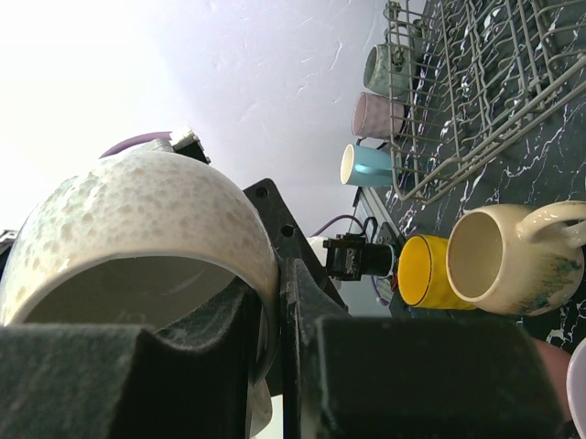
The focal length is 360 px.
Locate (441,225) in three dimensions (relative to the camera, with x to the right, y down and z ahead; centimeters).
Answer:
(22.4, 0.4, 54.4)

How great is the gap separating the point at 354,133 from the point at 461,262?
46.4cm

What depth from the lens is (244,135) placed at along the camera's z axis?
857 mm

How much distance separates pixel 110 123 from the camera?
819 mm

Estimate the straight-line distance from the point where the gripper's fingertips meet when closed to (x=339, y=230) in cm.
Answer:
88.3

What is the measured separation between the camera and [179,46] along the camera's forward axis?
74.2 centimetres

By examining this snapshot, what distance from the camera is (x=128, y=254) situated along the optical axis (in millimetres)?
96

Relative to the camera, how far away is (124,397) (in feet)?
0.097

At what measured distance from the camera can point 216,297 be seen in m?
0.096

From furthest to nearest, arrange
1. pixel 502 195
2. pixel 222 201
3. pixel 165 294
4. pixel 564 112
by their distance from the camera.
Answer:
pixel 502 195 → pixel 564 112 → pixel 165 294 → pixel 222 201

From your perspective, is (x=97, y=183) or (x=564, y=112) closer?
(x=97, y=183)

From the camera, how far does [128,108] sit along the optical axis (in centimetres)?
80.3

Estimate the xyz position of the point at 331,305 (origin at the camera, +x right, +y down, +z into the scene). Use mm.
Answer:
(10, 21, 92)

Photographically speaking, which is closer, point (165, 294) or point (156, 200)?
point (156, 200)

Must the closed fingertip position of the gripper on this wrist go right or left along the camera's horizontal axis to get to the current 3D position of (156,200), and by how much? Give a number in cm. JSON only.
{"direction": "left", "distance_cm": 3.3}

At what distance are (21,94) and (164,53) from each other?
33.1cm

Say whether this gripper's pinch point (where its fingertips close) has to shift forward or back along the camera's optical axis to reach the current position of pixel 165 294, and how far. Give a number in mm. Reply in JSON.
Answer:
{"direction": "forward", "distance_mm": 30}

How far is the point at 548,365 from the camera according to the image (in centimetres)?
3.2

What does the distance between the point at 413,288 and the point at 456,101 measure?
299 millimetres

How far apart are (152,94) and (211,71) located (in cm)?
14.1

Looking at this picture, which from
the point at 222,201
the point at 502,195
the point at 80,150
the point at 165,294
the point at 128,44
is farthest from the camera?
the point at 80,150

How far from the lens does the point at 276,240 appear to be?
21.5cm

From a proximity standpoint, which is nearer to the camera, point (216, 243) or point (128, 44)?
point (216, 243)

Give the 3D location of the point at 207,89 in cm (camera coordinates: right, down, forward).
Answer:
(-19.1, -29.6, 79.4)

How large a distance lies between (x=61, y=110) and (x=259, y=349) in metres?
0.893

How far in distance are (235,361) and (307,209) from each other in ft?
2.997

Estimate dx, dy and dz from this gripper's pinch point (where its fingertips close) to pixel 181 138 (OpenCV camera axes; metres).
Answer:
(-0.065, -0.071, 0.084)
